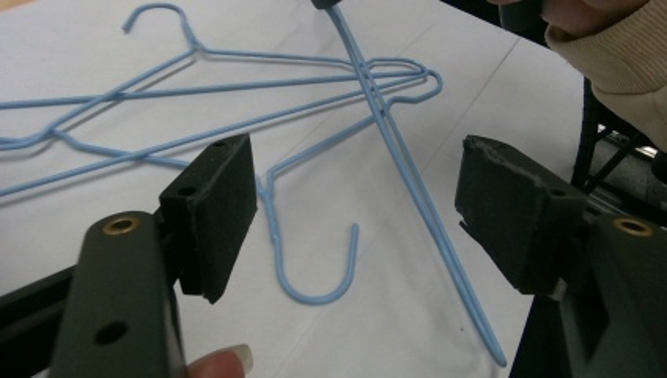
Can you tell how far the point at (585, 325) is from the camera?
Maybe 2.7 in.
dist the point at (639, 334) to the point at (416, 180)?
Around 8.8 in.
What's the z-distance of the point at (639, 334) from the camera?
Its depth is about 2.0 in.
